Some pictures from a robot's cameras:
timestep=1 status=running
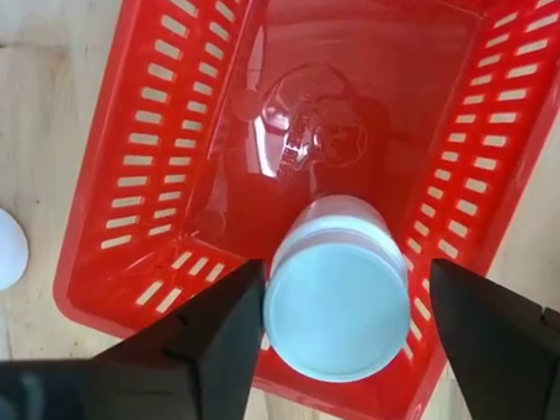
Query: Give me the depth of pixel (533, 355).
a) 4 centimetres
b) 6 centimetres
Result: b)
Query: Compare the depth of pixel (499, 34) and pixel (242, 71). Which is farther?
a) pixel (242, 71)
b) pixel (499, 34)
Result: a)
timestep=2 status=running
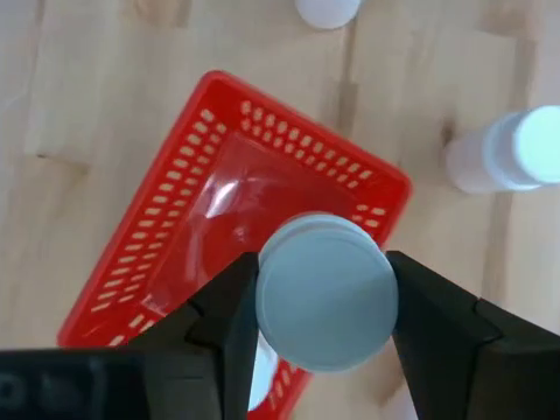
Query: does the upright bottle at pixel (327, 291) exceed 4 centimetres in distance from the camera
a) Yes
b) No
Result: a)
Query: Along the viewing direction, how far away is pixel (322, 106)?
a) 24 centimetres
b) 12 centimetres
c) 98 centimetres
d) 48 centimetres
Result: a)
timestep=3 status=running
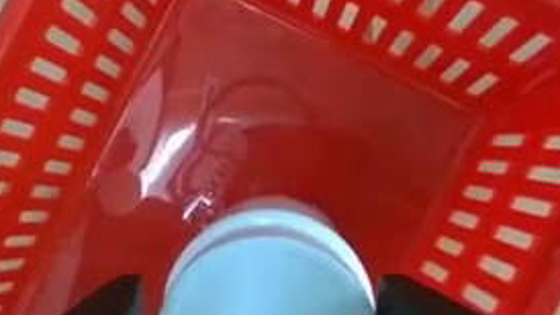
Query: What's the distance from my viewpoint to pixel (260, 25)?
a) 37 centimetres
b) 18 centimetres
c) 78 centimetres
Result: b)
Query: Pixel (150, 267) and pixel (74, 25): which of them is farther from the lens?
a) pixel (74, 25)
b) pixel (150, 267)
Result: b)
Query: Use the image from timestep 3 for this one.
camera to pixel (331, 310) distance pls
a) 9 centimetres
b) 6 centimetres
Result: a)
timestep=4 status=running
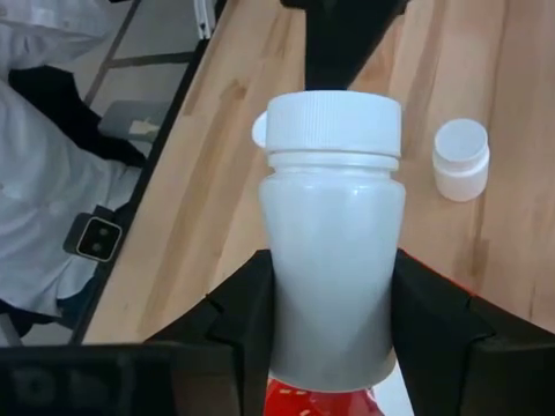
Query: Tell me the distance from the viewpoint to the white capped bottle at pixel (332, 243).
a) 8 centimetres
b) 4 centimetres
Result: a)
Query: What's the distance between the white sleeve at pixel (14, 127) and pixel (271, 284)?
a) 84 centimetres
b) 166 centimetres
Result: a)
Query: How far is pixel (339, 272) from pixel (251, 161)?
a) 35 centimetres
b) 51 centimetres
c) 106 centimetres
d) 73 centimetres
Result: a)
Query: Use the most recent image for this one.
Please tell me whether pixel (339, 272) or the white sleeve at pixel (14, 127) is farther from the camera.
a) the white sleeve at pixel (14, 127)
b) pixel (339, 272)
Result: a)
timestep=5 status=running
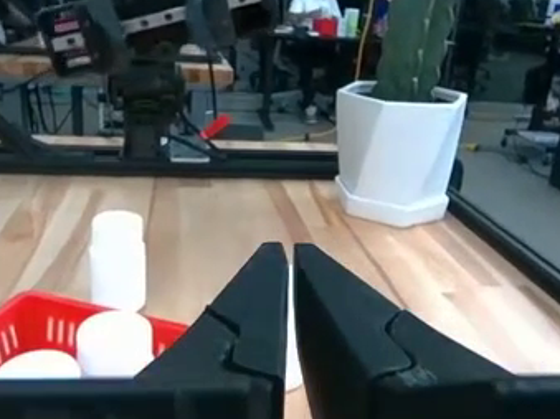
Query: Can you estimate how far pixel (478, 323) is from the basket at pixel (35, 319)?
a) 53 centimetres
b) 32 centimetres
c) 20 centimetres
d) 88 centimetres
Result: b)
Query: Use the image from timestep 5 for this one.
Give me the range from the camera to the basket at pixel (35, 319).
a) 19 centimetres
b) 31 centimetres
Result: b)
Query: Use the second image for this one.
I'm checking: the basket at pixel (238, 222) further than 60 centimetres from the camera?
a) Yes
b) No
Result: b)
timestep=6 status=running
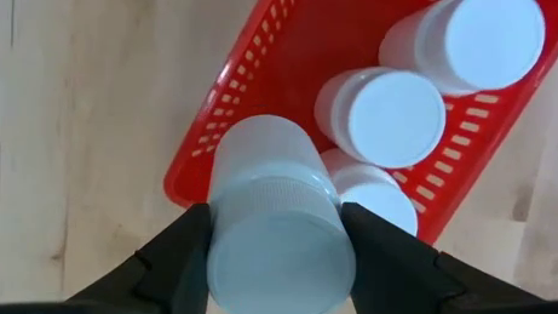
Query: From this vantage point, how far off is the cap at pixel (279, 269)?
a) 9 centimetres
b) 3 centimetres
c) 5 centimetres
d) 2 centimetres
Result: a)
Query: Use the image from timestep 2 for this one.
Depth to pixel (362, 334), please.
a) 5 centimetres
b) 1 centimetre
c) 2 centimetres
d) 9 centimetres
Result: d)
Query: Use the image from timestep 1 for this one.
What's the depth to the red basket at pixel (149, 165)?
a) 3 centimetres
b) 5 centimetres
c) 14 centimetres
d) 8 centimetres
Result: c)
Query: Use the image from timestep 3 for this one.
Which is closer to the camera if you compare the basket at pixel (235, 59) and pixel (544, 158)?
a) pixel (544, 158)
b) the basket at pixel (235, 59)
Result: a)
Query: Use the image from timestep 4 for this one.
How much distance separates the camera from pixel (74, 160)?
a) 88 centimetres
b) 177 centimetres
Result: a)
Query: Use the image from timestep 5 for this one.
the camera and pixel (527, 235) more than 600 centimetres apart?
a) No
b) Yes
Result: a)
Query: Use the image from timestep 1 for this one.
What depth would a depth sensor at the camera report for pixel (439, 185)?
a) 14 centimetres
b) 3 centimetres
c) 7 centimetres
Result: a)
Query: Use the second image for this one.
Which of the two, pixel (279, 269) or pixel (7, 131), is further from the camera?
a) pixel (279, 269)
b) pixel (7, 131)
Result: b)
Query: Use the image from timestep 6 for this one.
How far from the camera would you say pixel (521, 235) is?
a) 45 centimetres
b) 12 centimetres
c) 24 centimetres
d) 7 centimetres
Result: c)
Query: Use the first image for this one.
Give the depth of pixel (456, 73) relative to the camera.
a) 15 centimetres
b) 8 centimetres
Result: a)
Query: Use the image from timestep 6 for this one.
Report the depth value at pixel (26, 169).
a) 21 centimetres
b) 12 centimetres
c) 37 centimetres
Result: a)
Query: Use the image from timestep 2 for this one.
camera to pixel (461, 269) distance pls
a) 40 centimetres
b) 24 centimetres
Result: b)
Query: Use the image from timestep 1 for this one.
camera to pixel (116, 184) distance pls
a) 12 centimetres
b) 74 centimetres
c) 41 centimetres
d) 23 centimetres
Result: a)
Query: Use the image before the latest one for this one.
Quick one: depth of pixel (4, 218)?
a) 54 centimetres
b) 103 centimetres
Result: a)
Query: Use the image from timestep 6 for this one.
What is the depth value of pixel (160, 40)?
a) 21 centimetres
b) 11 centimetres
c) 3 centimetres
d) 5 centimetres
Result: a)
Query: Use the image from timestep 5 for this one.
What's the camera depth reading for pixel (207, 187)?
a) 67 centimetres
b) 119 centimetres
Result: a)
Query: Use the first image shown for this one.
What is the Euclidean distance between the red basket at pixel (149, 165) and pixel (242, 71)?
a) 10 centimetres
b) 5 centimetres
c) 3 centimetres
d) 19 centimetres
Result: b)
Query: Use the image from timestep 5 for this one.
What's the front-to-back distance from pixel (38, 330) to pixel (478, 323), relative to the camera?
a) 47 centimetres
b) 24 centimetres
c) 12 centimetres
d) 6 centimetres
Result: c)
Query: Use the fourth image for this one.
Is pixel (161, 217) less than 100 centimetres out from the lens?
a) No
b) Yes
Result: b)
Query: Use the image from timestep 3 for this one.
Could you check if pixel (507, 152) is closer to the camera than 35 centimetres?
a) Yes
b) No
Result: a)
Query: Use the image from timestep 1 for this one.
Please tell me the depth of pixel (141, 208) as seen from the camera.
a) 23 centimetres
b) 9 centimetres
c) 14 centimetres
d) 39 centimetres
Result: c)
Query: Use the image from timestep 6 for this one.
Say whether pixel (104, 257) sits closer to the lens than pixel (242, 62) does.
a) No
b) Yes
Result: a)
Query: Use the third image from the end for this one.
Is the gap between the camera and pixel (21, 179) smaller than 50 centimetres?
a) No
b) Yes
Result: a)
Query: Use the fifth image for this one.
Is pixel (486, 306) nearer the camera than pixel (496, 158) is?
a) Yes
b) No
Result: a)
